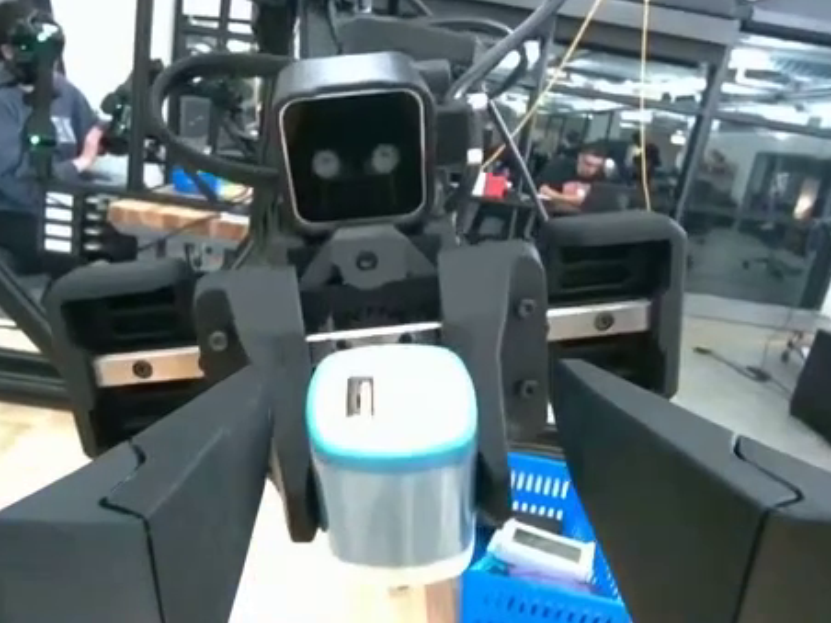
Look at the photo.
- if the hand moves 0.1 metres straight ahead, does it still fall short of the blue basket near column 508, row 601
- Yes.
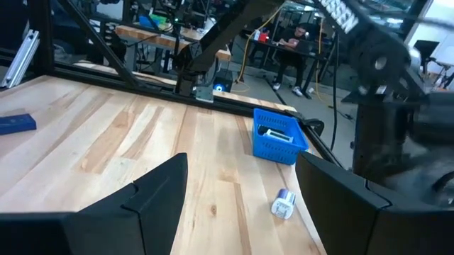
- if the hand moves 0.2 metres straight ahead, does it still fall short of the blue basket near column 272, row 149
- Yes.
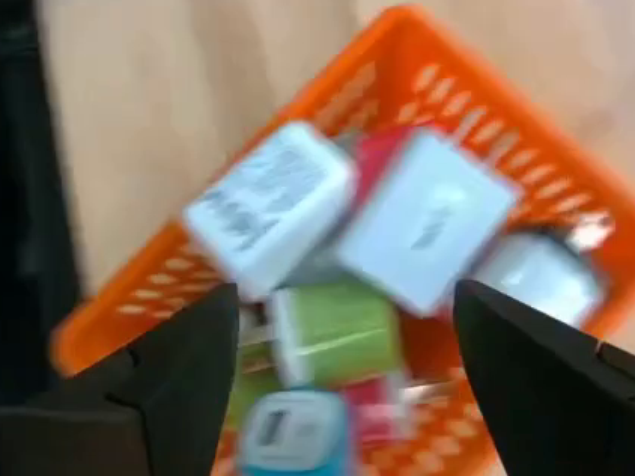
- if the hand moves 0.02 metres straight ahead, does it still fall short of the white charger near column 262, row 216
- Yes.
